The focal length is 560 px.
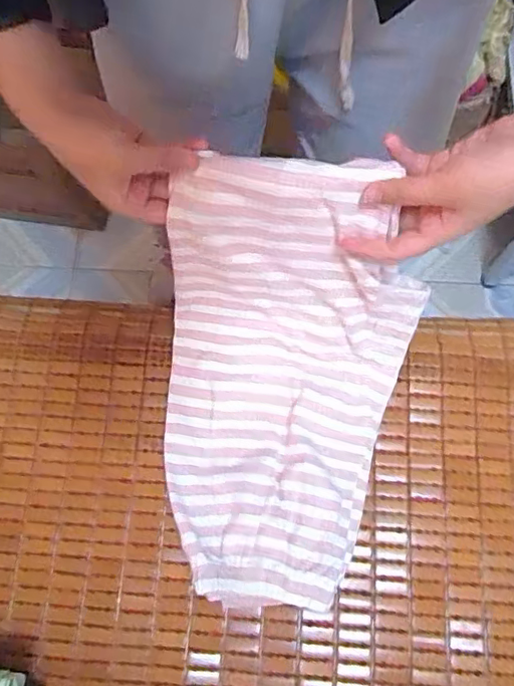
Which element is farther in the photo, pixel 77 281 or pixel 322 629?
pixel 77 281

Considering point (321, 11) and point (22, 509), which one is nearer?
point (321, 11)

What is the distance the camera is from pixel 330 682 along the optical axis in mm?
479

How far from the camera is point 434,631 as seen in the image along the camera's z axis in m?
0.489

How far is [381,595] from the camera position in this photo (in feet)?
1.622

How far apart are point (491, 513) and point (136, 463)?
0.334 m

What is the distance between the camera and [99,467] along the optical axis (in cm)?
52.8

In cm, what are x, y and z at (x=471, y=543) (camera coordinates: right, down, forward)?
(19.5, 18.3, 51.1)

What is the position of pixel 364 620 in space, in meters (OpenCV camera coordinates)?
(0.095, 0.244, 0.491)

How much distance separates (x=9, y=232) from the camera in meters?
1.170

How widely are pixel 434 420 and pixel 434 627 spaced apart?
183 mm

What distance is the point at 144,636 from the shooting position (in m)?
0.489

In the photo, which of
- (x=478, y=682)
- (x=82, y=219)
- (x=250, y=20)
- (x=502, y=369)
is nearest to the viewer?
(x=250, y=20)

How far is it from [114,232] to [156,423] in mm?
736

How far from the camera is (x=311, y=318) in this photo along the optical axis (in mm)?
515

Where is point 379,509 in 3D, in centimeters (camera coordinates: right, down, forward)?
(11.4, 15.5, 52.2)

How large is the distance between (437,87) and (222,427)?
0.349 meters

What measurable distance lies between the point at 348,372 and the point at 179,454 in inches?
6.98

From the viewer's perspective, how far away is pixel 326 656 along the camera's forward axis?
0.487 m

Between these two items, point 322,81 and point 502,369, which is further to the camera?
point 502,369

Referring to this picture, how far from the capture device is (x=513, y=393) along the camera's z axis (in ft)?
1.813

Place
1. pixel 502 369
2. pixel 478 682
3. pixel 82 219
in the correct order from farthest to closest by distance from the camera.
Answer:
pixel 82 219, pixel 502 369, pixel 478 682

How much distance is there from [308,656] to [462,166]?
41.5 cm
